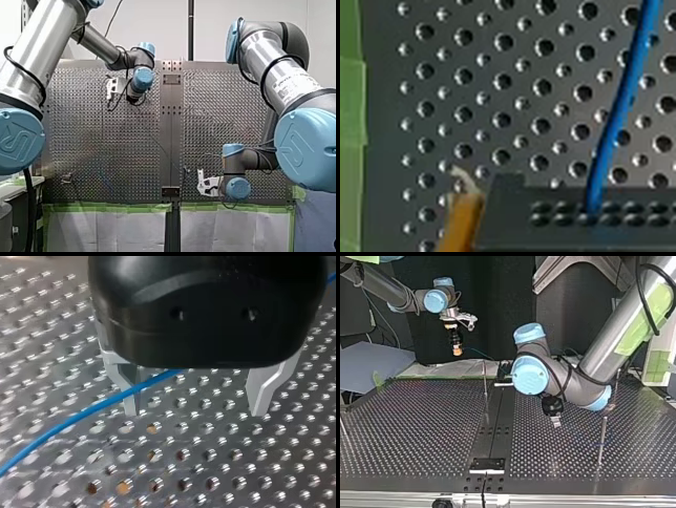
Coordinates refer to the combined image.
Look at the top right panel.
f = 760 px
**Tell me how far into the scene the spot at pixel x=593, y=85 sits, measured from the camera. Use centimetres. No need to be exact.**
36 centimetres

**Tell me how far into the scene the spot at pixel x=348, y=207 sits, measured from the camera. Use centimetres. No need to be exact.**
43 centimetres

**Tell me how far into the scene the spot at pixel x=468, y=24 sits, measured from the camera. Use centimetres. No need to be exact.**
37 centimetres

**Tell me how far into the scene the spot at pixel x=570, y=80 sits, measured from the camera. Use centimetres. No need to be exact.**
36 centimetres

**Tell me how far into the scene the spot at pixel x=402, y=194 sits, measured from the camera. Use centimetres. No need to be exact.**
42 centimetres

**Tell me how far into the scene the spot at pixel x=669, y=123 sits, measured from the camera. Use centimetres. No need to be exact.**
35 centimetres

